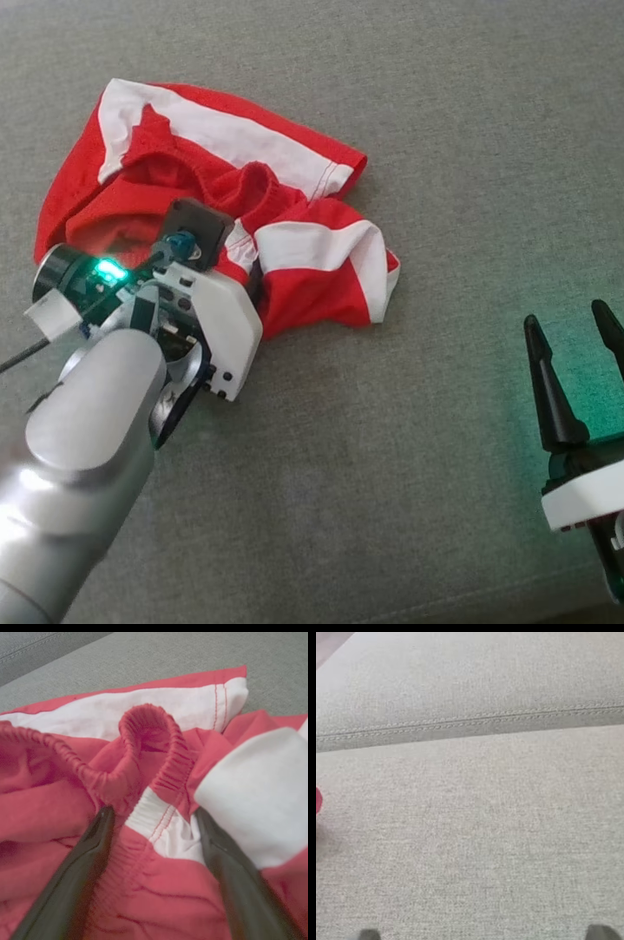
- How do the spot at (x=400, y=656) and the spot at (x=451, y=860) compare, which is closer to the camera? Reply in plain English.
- I'd say the spot at (x=451, y=860).
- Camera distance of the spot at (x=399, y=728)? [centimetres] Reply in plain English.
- Roughly 57.8cm from the viewpoint.
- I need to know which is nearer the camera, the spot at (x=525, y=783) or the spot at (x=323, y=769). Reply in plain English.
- Should be the spot at (x=525, y=783).
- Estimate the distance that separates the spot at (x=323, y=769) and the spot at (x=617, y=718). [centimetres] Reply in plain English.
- Estimated: 33.1cm.
